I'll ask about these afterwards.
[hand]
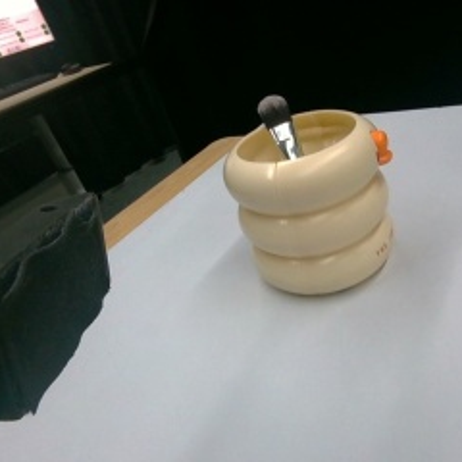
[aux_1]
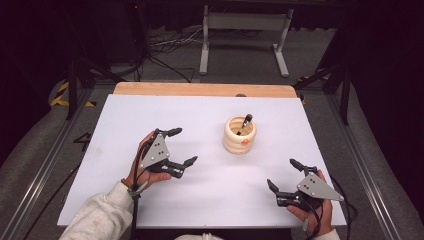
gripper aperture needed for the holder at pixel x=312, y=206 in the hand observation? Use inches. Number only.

3.9

